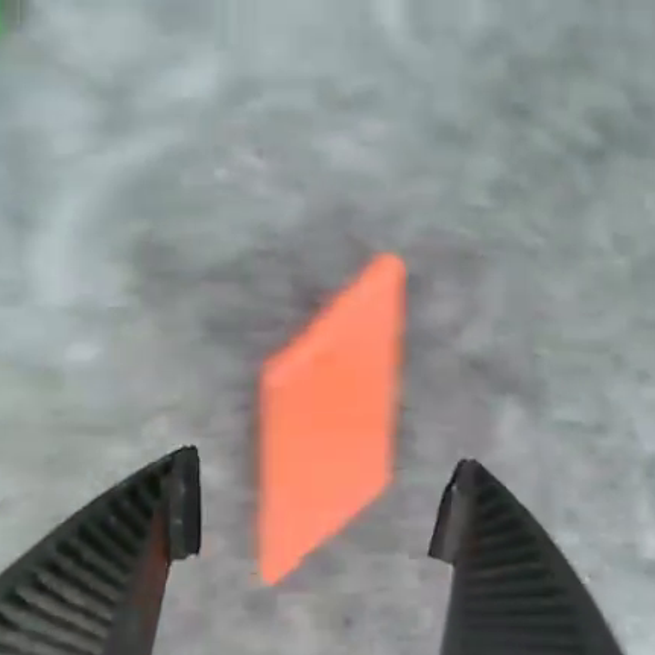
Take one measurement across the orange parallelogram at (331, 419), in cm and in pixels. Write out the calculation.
Actual span ≈ 3.2 cm
Opposite edges: (258, 414), (398, 424)
Span in the image = √((398 - 258)² + (424 - 414)²) = 140 px
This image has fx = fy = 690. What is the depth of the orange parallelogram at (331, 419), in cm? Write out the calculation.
Depth = focal length · actual span / span in the image = 690 · 3.2 / 140 = 15.8 cm
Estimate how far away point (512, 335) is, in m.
0.149
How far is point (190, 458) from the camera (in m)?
0.119
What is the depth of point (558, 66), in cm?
13.4
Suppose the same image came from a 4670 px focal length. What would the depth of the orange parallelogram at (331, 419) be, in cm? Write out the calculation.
Depth = focal length · actual span / span in the image = 4670 · 3.2 / 140 = 106.7 cm
